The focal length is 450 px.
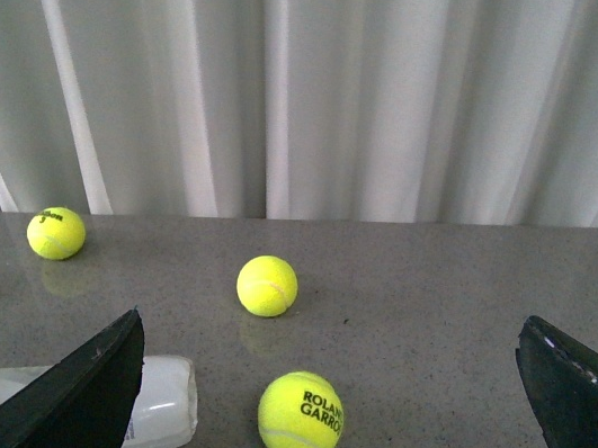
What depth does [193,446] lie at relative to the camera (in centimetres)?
36.1

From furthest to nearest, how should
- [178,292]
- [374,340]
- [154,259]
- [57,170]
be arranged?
[57,170], [154,259], [178,292], [374,340]

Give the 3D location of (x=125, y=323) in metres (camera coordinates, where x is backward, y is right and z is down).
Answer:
(-0.091, -0.036, 0.021)

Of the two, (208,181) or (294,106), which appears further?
(208,181)

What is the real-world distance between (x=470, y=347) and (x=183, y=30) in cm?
50.6

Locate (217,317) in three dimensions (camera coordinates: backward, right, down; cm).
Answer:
(-50.0, -9.1, 10.5)

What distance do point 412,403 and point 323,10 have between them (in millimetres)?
470

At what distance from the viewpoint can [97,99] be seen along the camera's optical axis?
1.952 ft

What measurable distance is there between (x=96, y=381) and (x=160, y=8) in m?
0.59

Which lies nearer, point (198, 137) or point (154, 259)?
point (154, 259)

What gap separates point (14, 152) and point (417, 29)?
591mm

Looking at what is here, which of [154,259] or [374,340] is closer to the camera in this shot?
[374,340]

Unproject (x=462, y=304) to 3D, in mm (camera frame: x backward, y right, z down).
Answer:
(-542, 196, 97)

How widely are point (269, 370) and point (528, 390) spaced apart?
1.192 ft

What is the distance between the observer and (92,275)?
1.846ft

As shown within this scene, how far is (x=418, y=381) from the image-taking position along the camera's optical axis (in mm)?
435

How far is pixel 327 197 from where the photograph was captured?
0.72 metres

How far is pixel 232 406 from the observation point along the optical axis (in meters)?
0.40

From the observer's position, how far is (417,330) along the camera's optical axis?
49.8cm

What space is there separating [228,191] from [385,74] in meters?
0.29

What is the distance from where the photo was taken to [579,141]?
0.68 m

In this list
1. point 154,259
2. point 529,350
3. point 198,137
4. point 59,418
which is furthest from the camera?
point 198,137

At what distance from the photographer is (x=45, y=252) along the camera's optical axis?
563 mm
